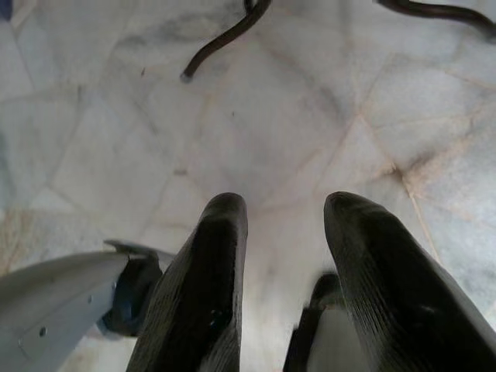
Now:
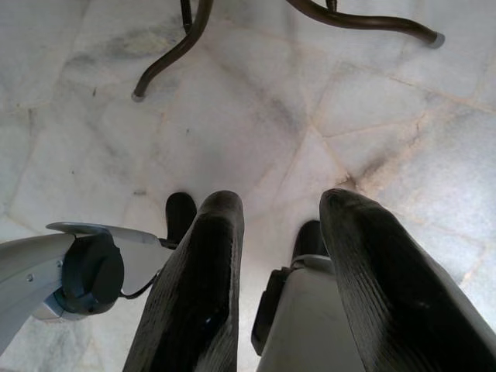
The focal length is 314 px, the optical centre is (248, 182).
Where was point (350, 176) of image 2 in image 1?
[397, 168]
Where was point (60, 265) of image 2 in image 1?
moved
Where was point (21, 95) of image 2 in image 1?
[72, 72]
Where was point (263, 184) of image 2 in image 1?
[306, 170]
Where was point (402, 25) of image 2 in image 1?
[465, 15]
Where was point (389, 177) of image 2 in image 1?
[438, 171]
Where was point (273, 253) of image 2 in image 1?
[311, 240]
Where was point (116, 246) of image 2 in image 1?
moved
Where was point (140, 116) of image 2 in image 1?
[187, 97]
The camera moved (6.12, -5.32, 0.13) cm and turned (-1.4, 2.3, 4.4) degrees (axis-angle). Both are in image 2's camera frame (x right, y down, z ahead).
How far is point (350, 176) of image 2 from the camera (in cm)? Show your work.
Same point in image 1: (397, 168)
Lens distortion: small
Corrected for the turn = (397, 168) rotated by (1.4, -2.3, -4.4) degrees = (380, 150)
Shift in x = 380 - 350 = 30 px
Pixels from centre = 380 - 248 = 132 px
Depth = (focal length * move right - pixels from centre * move ahead) / shift = (314 * 6.12 - 132 * 0.13) / 30 = (1921.68 - 17.16) / 30 = 1904.52 / 30 = 63.5 cm
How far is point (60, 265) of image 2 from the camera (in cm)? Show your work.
Same point in image 1: it moved, so can't triangulate
Depth ≈ 29.9 cm
